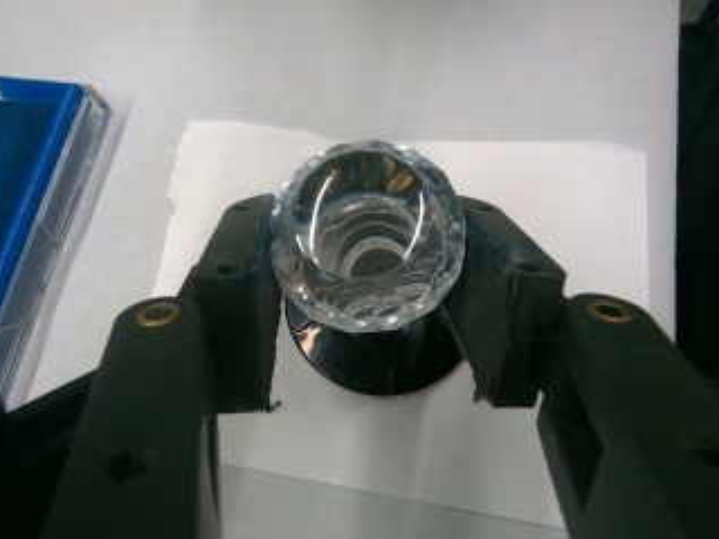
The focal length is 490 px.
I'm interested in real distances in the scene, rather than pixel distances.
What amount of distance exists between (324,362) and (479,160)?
0.078 metres

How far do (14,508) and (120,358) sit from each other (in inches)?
0.86

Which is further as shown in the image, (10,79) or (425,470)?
(10,79)

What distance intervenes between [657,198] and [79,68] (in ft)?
0.672

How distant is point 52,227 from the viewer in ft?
0.510

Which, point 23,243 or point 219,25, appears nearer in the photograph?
point 23,243

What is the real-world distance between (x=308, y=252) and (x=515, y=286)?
3.8 cm

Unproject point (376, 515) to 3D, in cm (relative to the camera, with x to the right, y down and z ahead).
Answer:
(0.4, 6.5, 12.8)

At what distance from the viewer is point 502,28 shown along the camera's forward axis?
0.165m

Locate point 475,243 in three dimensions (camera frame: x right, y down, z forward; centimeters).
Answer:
(2.2, -0.5, 9.5)

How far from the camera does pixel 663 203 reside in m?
0.142

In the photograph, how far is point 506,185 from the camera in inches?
5.88

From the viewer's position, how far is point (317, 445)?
0.134m

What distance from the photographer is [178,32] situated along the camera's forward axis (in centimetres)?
18.1

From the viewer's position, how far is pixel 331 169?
0.322 ft

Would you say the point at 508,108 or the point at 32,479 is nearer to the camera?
the point at 32,479

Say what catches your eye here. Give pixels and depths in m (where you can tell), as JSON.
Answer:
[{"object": "cut-crystal knob", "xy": [367, 248]}, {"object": "small white paper sheet", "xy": [553, 212], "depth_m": 0.146}]

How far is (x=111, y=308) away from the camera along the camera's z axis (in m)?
0.152
